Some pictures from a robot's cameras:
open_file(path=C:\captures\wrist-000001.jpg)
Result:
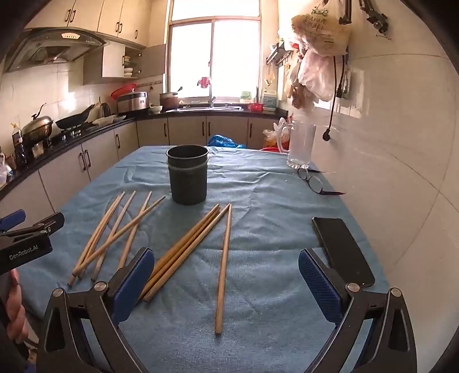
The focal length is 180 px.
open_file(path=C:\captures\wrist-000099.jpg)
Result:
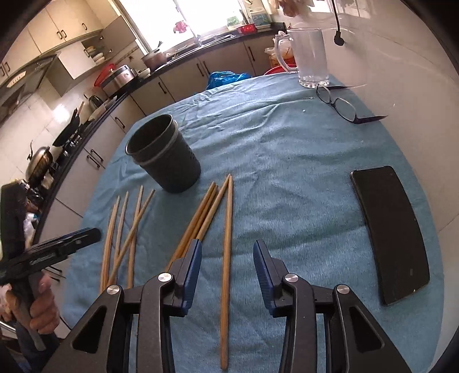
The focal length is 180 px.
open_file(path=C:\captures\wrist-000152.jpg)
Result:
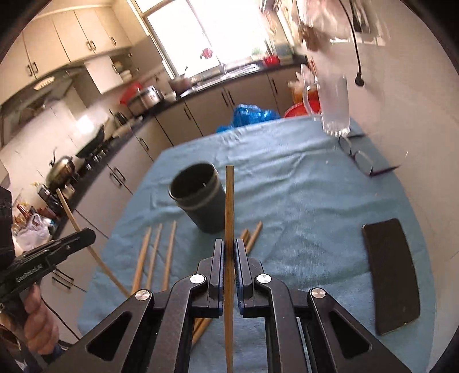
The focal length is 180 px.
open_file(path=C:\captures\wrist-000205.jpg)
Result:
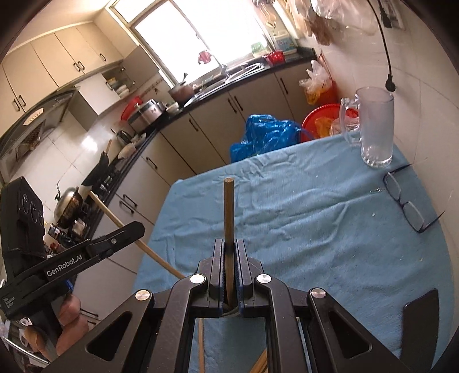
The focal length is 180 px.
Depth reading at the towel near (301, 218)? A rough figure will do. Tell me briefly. About 30 centimetres.
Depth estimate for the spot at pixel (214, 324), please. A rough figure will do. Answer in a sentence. The spot at pixel (214, 324) sits about 25 centimetres away.
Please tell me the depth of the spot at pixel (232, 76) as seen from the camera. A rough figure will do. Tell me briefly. 130 centimetres from the camera.
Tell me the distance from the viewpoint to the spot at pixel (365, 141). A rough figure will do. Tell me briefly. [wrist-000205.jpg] Roughly 26 centimetres.
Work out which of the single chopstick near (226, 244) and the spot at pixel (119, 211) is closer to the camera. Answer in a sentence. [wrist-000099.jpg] The single chopstick near (226, 244) sits closer.
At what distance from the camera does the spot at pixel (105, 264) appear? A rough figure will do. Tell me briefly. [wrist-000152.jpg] 35 centimetres from the camera.
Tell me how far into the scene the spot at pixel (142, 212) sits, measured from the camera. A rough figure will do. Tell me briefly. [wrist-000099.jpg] Around 28 centimetres.
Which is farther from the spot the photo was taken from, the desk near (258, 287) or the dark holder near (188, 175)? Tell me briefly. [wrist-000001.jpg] The dark holder.
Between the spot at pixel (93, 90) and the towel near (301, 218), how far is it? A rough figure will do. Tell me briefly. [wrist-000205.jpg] 184 centimetres
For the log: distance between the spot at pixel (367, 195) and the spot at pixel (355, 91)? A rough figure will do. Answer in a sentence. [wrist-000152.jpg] My estimate is 55 centimetres.
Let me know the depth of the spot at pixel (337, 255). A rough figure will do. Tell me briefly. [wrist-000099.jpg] Roughly 15 centimetres from the viewpoint.
